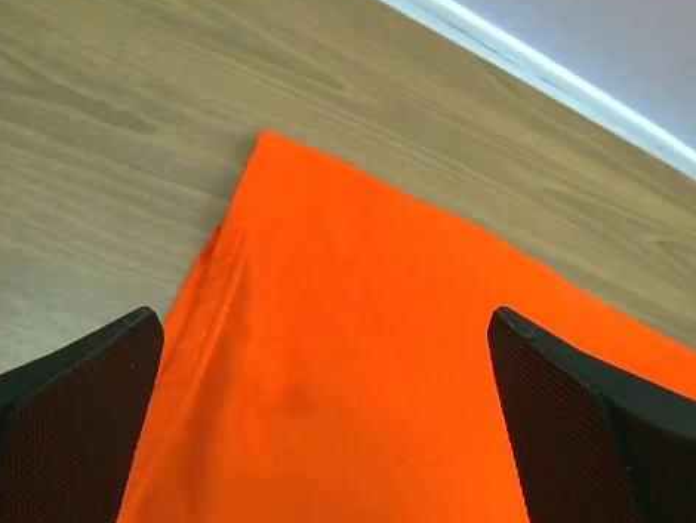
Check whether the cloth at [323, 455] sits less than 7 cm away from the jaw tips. no
